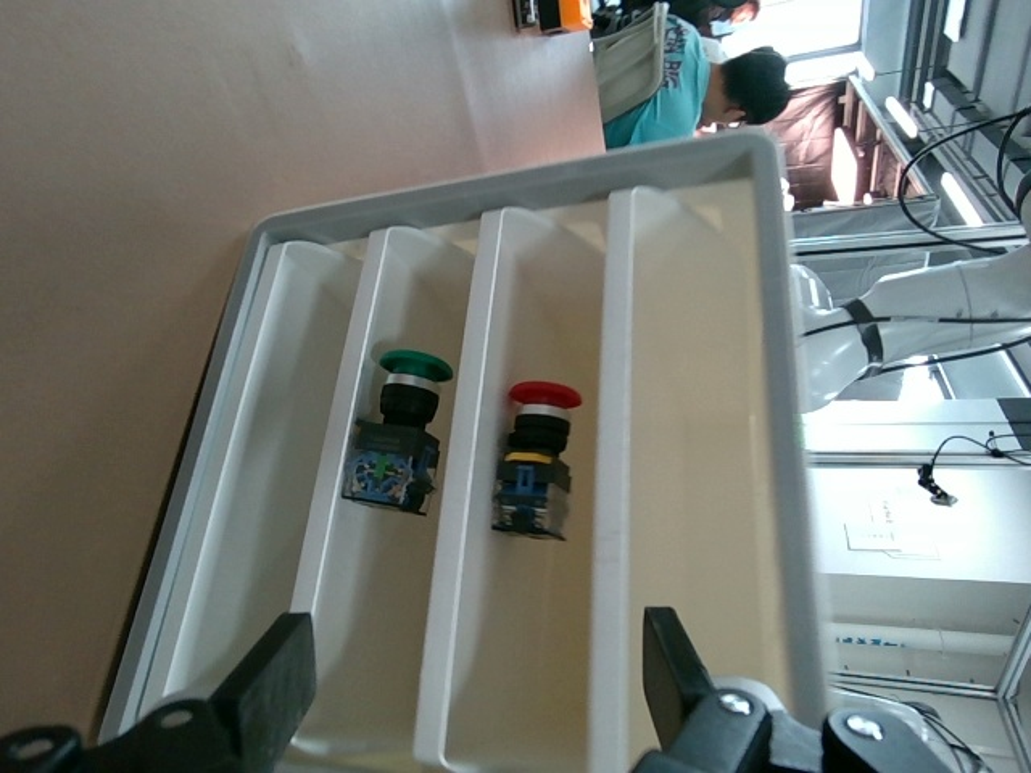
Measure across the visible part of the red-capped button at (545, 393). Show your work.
Actual size ~ 3.4 cm
Opposite edges: (511, 389), (580, 398)
Apparent size = sqrt((580 - 511)**2 + (398 - 389)**2) = 70 px
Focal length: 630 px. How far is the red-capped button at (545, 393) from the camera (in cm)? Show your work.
Distance = focal length * actual size / apparent size = 630 * 3.4 / 70 = 30.6 cm
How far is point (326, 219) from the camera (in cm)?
34.1
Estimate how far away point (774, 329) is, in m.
0.236
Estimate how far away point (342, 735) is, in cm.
25.6
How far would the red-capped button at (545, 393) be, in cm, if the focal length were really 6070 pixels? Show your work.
Distance = focal length * actual size / apparent size = 6070 * 3.4 / 70 = 294.8 cm
